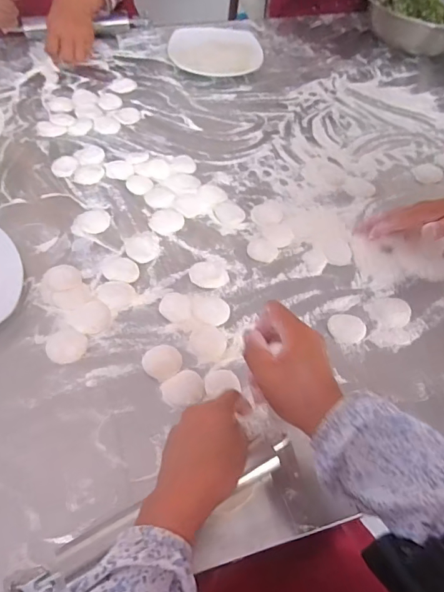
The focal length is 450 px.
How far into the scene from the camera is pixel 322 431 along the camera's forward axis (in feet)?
1.124

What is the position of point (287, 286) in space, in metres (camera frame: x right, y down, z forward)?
(0.082, -0.011, 0.576)

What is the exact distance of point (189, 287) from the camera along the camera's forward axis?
1.841 feet

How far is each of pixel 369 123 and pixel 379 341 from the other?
0.446 metres

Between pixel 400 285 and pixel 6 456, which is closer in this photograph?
pixel 6 456

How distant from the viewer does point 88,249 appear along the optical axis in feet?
1.911

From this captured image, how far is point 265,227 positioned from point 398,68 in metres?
0.549

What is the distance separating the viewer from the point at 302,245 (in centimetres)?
62.3

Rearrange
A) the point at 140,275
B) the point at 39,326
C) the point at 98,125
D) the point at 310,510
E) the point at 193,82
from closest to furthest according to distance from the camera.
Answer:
the point at 310,510, the point at 39,326, the point at 140,275, the point at 98,125, the point at 193,82

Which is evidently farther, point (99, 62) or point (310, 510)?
point (99, 62)

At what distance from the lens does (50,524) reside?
1.264 ft

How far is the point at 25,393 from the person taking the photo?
0.456 meters

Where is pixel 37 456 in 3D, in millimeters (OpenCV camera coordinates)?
(-176, 153, 421)

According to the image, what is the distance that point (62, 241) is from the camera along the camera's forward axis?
1.925 feet

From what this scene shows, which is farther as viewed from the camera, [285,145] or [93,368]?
[285,145]

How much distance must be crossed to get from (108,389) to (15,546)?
16.0 cm

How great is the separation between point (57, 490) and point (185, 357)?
18.4 cm

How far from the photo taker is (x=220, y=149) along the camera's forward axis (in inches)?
28.97

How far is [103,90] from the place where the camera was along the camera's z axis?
801 mm

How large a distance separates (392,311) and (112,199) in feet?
1.322

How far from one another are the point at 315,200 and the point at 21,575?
1.891 ft

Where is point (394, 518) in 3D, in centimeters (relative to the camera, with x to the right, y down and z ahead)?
(12.2, 15.8, 31.4)

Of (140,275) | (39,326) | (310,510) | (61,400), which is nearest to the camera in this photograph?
(310,510)
